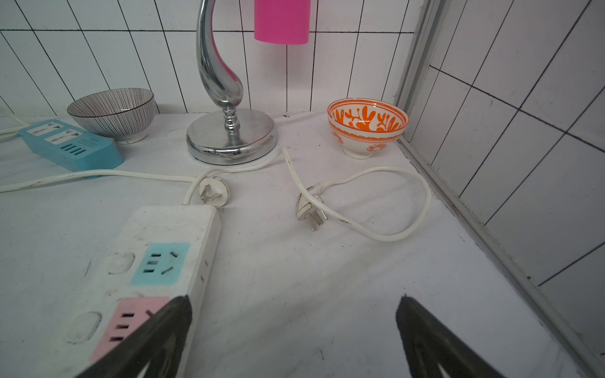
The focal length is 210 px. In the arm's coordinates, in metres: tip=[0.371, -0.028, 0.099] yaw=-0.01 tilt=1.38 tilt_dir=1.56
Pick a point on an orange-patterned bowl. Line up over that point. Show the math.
Orange-patterned bowl: pixel (368, 122)
Where the gripper would land: (294, 370)
Offset right in the image ≈ 0.117 m
Offset up in the image ≈ 0.287 m
Image right, in the arm's axes = (cos(yaw), sin(yaw)) = (cos(-0.01), sin(-0.01)) = (1.000, -0.010)
Image up, in the arm's axes = (-sin(yaw), cos(yaw)) = (0.010, 1.000)
Move = offset right × image right + offset up × image up = 0.117 × (1.000, -0.010) + 0.287 × (0.010, 1.000) = (0.120, 0.286) m
Goal = tip + move = (0.371, -0.028) + (0.120, 0.286) = (0.491, 0.258) m
Distance to move = √(0.120² + 0.286²) = 0.310 m
Lined up to begin with (within 0.02 m)? 0.310 ≥ 0.02, so no
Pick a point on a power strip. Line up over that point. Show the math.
Power strip: pixel (156, 265)
Where the gripper would land: (294, 370)
Offset right in the image ≈ -0.112 m
Offset up in the image ≈ 0.054 m
Image right, in the arm's axes = (cos(yaw), sin(yaw)) = (cos(-0.01), sin(-0.01)) = (1.000, -0.010)
Image up, in the arm's axes = (-sin(yaw), cos(yaw)) = (0.010, 1.000)
Move = offset right × image right + offset up × image up = -0.112 × (1.000, -0.010) + 0.054 × (0.010, 1.000) = (-0.111, 0.055) m
Goal = tip + move = (0.371, -0.028) + (-0.111, 0.055) = (0.260, 0.027) m
Distance to move = √((-0.111)² + 0.055²) = 0.124 m
Lined up to begin with (within 0.02 m)? 0.124 ≥ 0.02, so no
